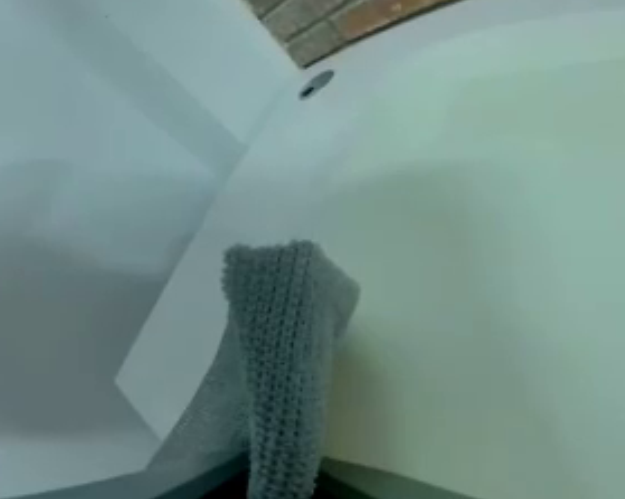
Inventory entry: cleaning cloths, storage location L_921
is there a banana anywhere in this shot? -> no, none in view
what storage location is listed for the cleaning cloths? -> L_921
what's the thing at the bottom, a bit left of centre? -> a grey textured cloth
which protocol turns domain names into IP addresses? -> DNS
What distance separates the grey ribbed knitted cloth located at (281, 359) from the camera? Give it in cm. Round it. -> 8
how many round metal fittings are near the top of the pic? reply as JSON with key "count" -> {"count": 1}
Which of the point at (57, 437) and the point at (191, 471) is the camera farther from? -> point at (57, 437)
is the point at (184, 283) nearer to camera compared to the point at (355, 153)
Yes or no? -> No.
